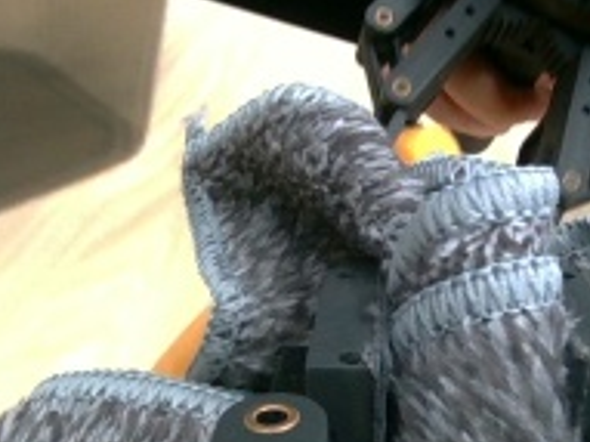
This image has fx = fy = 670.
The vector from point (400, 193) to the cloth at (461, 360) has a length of three centimetres.
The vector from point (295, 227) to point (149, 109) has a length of twenty-three centimetres.
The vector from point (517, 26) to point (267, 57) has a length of twenty-seven centimetres.
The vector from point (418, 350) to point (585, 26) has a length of fifteen centimetres.
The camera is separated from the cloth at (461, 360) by eight centimetres.
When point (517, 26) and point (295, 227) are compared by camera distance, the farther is point (517, 26).
